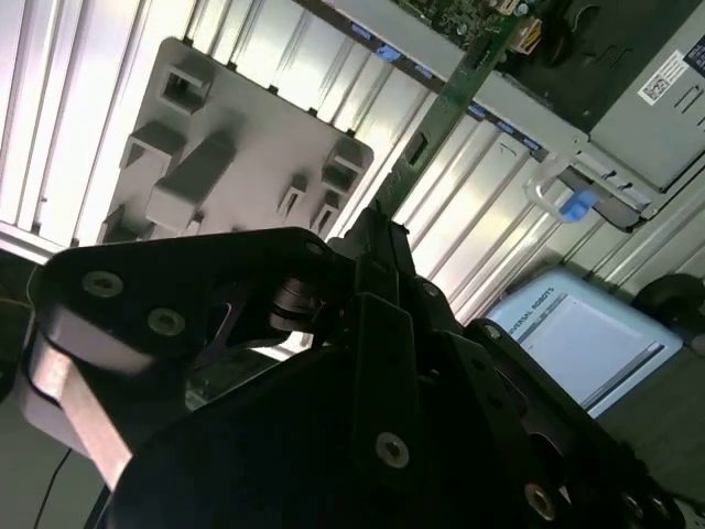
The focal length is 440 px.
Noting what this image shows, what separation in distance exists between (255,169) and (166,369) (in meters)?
0.370

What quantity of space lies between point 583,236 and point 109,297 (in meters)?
0.494

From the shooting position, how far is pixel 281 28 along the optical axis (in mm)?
362

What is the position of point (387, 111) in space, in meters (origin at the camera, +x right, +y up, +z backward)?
(0.033, 0.137, -0.400)

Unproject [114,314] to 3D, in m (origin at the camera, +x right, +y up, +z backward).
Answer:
(-0.038, -0.009, -0.070)

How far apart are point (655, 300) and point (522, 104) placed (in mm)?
401

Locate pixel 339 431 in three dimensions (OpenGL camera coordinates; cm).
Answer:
(-0.2, -2.8, -7.2)

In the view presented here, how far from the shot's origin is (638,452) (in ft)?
6.638

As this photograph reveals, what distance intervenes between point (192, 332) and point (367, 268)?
0.186 ft

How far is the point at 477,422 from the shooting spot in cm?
8.0

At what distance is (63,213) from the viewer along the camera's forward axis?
44.8cm

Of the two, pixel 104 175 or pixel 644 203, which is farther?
pixel 104 175

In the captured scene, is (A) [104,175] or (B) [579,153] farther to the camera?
(A) [104,175]

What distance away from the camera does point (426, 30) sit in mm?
214

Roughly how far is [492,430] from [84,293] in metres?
0.073

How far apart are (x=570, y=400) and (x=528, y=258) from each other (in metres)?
0.404

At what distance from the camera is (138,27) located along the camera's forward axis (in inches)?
14.16

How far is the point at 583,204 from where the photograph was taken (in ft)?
0.895

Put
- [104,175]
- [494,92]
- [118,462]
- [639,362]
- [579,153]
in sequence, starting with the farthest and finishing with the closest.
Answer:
1. [639,362]
2. [104,175]
3. [579,153]
4. [494,92]
5. [118,462]

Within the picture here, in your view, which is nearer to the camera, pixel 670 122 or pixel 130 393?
pixel 130 393

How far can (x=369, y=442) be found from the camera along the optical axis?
6.5cm

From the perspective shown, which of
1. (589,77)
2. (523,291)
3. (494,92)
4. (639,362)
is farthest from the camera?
(639,362)

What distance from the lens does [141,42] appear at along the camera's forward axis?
366mm
